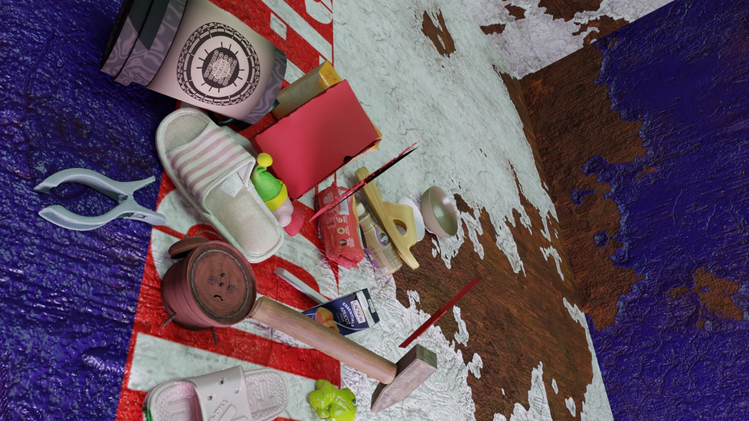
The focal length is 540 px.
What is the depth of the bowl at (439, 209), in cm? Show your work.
Edge pixels: (431, 186), (448, 237)
Actual span ≈ 15.1 cm
Apparent span = √((448 - 431)² + (237 - 186)²) = 54 px
Depth = focal length × actual span / apparent span = 540 × 15.1 / 54 = 151.0 cm
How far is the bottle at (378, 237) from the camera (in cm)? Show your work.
Edge pixels: (355, 198), (396, 271)
Actual span ≈ 18.3 cm
Apparent span = √((396 - 355)² + (271 - 198)²) = 84 px
Depth = focal length × actual span / apparent span = 540 × 18.3 / 84 = 117.6 cm
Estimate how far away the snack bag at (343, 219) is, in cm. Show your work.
Edge pixels: (334, 180), (353, 267)
Actual span ≈ 17.8 cm
Apparent span = √((353 - 334)² + (267 - 180)²) = 89 px
Depth = focal length × actual span / apparent span = 540 × 17.8 / 89 = 108.0 cm
